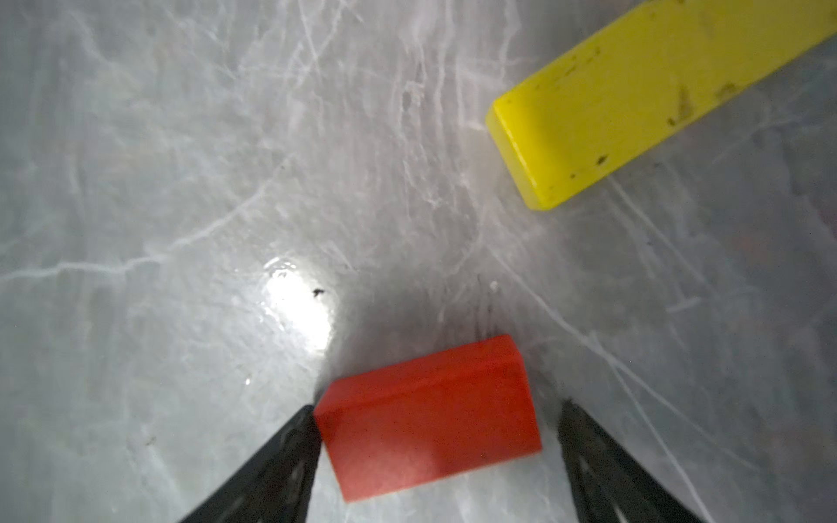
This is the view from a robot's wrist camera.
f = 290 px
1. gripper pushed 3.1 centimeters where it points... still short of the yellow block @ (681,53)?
Nope
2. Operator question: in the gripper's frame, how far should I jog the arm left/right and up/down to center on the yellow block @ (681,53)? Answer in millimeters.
Right: 59 millimeters, up: 97 millimeters
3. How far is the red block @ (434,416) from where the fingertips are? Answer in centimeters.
1.7 centimeters
